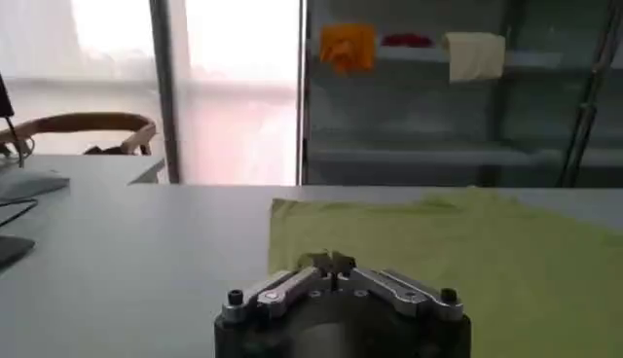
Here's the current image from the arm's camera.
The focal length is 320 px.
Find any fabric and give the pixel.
438,243
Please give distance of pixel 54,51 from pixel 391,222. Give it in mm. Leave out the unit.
1899
